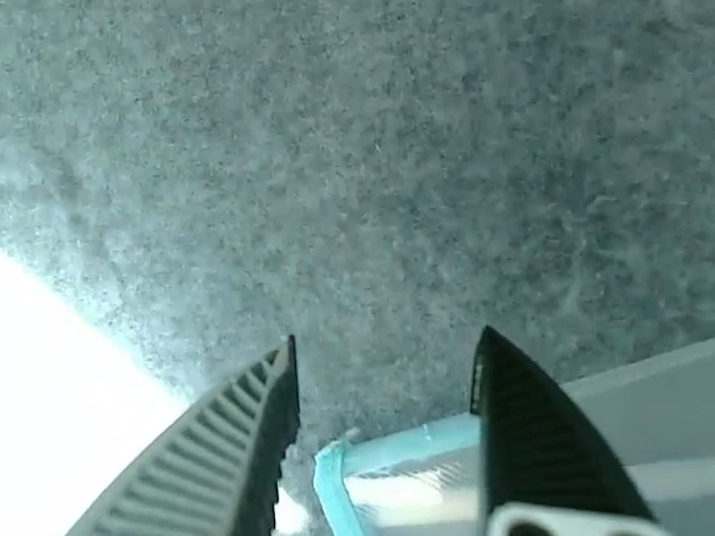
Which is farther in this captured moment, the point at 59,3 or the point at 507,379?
the point at 59,3

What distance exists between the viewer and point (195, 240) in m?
0.231

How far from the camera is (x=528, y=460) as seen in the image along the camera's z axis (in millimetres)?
91

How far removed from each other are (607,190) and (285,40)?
135mm

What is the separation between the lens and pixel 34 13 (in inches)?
10.09

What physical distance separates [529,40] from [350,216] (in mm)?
92

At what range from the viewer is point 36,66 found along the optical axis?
0.253 metres

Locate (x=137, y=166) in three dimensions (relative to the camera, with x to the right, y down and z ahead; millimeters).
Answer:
(-88, -41, 240)

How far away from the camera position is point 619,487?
8.4 cm

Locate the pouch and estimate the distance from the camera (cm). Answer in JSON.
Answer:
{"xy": [693, 410], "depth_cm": 19.9}

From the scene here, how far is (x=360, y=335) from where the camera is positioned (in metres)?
0.218

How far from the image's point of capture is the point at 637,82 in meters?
0.213

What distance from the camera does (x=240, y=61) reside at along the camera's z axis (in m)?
0.239

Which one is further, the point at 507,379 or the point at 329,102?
the point at 329,102

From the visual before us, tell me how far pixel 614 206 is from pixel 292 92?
126mm

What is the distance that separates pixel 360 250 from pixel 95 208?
10.9 centimetres

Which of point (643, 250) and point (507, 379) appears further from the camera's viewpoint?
point (643, 250)

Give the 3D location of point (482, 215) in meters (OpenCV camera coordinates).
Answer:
(0.045, -0.019, 0.215)
